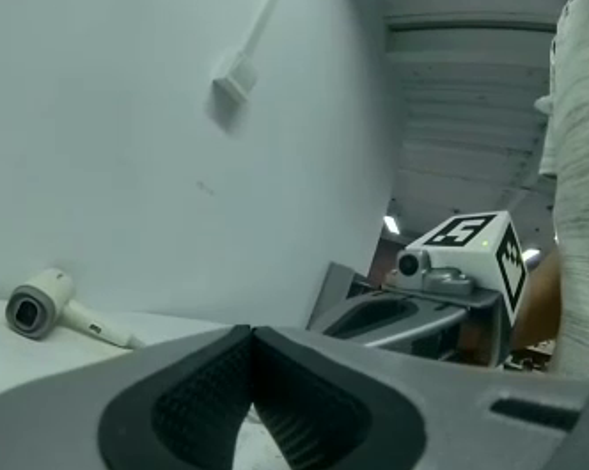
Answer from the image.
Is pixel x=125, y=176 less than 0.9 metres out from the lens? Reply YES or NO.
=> YES
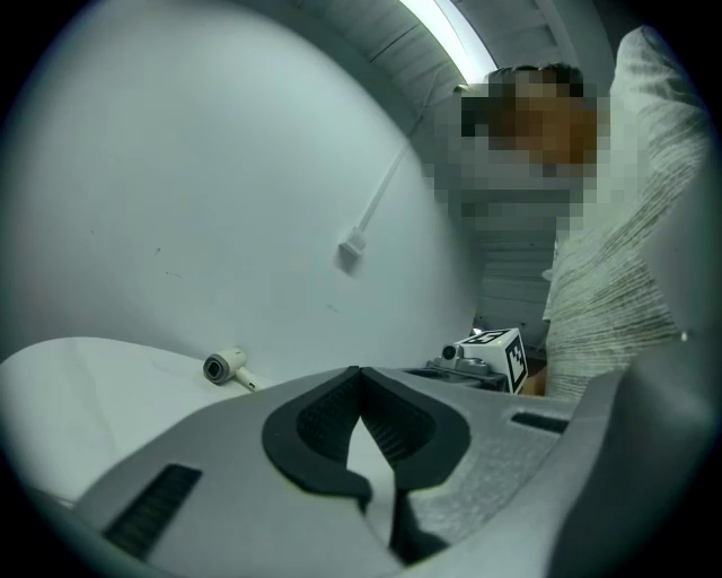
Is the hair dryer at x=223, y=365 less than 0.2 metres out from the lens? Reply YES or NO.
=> NO
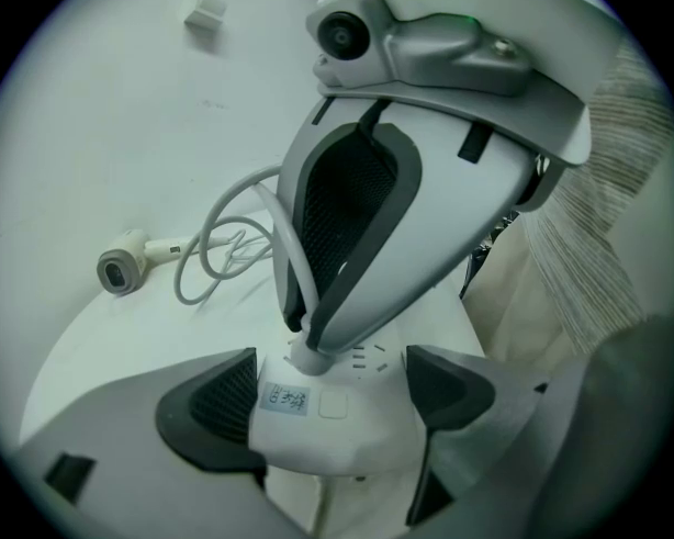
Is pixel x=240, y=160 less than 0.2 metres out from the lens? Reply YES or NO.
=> NO
